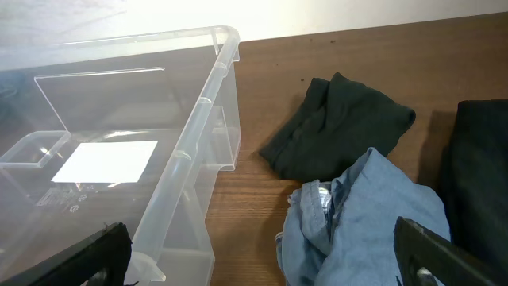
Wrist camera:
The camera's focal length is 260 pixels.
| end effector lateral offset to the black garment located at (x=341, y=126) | right by 9.3 centimeters |
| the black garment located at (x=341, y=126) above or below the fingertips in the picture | above |
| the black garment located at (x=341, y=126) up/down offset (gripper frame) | down by 2.6 centimeters |
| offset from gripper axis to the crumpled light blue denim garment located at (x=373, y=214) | right by 8.9 centimeters and down by 5.5 centimeters |
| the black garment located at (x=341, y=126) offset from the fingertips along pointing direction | 18.0 centimeters |
